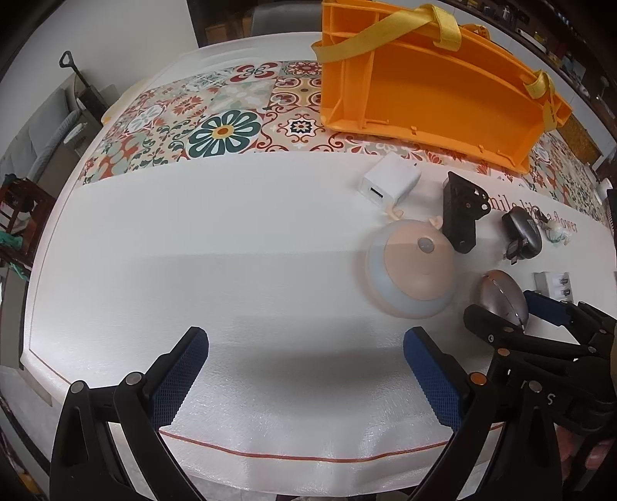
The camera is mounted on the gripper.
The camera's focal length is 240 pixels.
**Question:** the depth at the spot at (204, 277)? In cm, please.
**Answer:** About 17.1cm

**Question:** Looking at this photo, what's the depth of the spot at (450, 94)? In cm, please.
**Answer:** About 15.7cm

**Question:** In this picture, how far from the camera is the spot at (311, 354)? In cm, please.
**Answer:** About 14.9cm

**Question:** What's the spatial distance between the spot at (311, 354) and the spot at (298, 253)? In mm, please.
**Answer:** About 74mm

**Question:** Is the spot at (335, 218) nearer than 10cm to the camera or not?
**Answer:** No

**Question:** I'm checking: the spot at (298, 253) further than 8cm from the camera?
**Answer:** Yes

